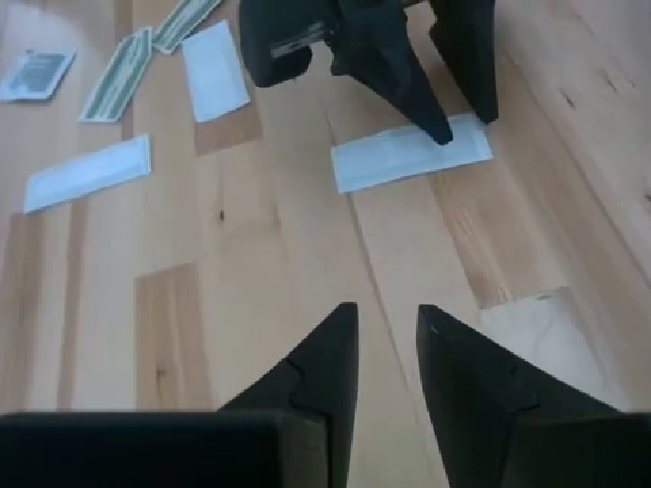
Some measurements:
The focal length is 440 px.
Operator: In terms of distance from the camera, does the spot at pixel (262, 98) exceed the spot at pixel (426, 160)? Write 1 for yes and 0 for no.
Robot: 1
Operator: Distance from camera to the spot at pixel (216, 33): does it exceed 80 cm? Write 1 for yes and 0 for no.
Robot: 0
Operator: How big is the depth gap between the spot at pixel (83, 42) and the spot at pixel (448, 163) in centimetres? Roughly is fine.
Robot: 12
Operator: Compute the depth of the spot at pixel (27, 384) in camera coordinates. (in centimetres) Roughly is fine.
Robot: 24
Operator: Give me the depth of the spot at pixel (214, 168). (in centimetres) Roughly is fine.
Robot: 28
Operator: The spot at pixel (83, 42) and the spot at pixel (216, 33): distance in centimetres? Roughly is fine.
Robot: 12
